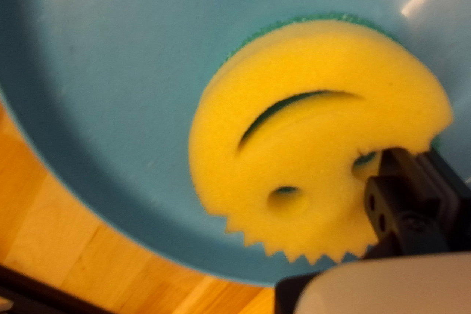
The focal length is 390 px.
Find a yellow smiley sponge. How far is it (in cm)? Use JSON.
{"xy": [322, 96], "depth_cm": 14.0}
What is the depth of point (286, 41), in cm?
12.5
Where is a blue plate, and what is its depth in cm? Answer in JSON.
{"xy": [105, 51], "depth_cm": 16.8}
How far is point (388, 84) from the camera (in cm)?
13.0
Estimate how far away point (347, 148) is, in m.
0.145
